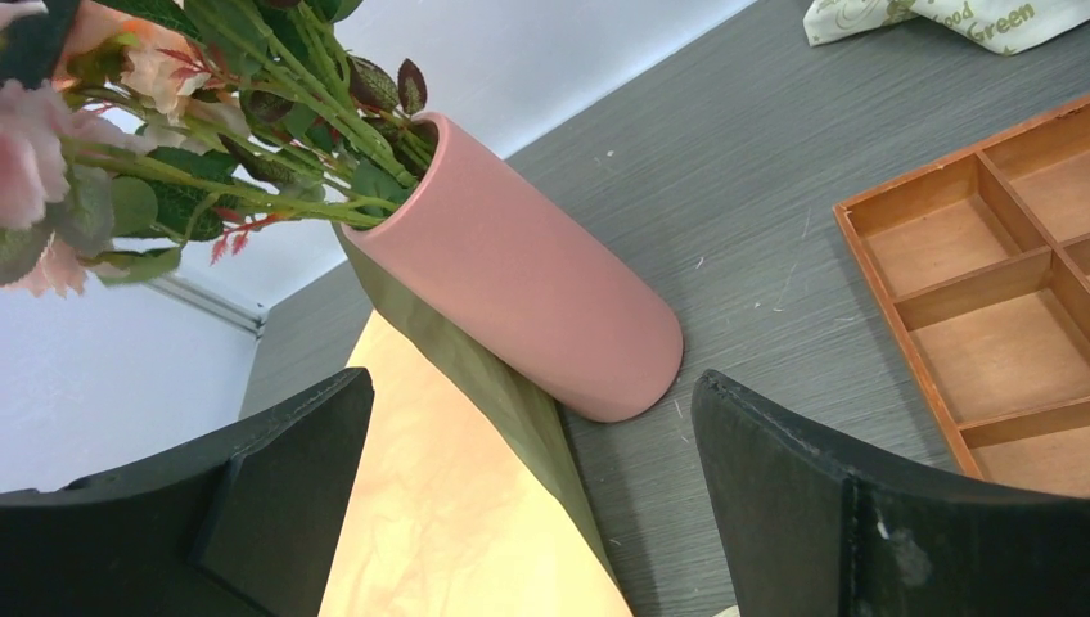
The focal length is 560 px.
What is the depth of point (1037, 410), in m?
0.274
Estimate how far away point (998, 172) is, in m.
0.336
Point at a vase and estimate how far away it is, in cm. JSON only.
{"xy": [478, 243], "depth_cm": 30.9}
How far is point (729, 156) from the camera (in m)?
0.536
